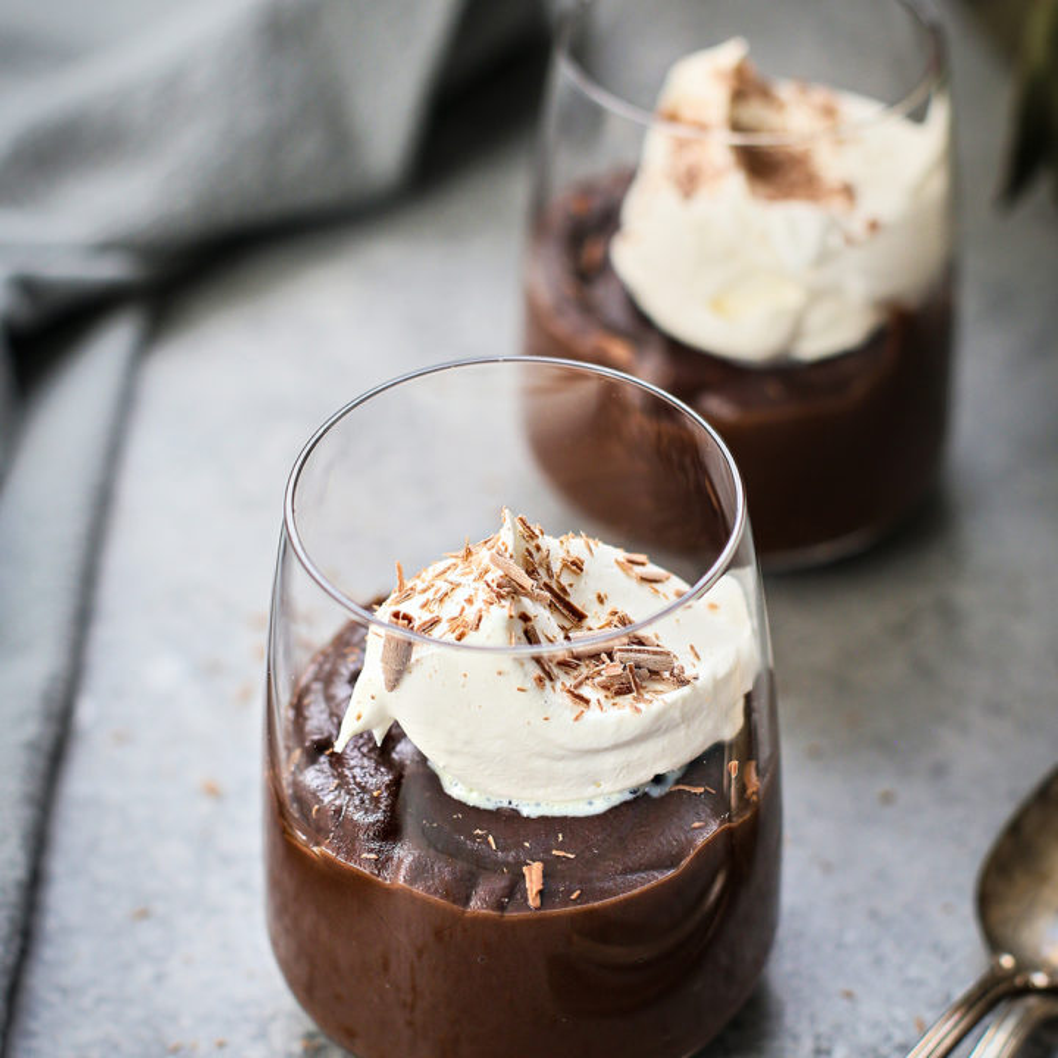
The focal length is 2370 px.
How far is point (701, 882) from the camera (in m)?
0.374
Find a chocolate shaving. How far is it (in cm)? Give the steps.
Pixel: (396, 651)
Edge pixels: (390, 689), (401, 613)
Size in pixels = √((401 − 390)² + (689 − 613)²) = 77 px
Physical size ≈ 1.2 cm
Depth = focal length × physical size / size in pixels = 2370 × 1.2 / 77 = 36.9 cm
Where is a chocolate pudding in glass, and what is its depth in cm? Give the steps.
Pixel: (517, 735)
Edge pixels: (476, 365), (547, 1052)
Size in pixels = √((547 − 476)² + (1052 − 365)²) = 691 px
Physical size ≈ 10.9 cm
Depth = focal length × physical size / size in pixels = 2370 × 10.9 / 691 = 37.4 cm
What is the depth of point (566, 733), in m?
0.356
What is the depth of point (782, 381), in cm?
48.0
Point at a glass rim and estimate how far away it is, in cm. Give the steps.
Pixel: (522, 647)
Edge pixels: (284, 510), (747, 515)
Size in pixels = √((747 − 284)² + (515 − 510)²) = 463 px
Physical size ≈ 7.0 cm
Depth = focal length × physical size / size in pixels = 2370 × 7.0 / 463 = 35.8 cm
